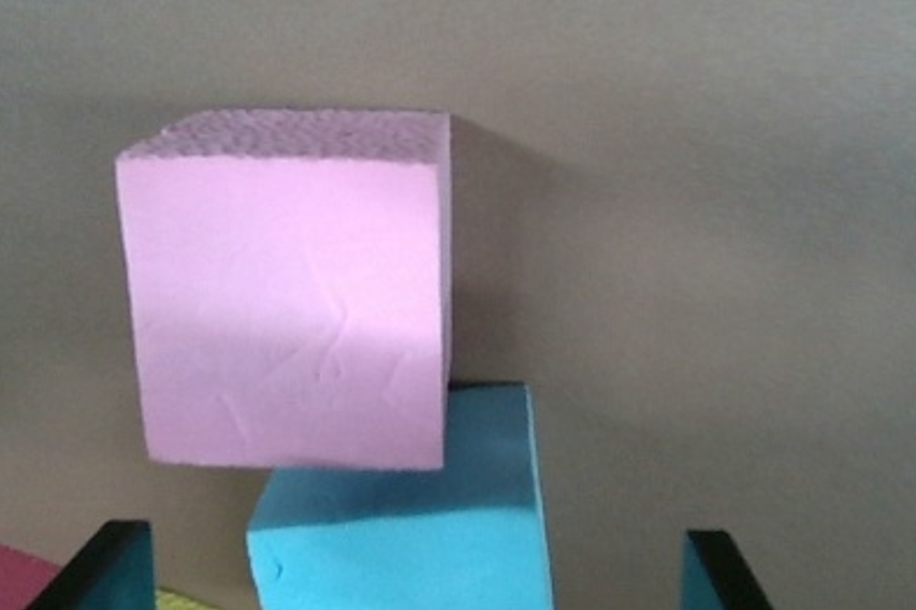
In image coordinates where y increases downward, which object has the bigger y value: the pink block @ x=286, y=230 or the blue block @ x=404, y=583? the blue block
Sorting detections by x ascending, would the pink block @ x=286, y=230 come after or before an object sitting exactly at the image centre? before
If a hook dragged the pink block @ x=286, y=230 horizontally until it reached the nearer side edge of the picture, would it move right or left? left
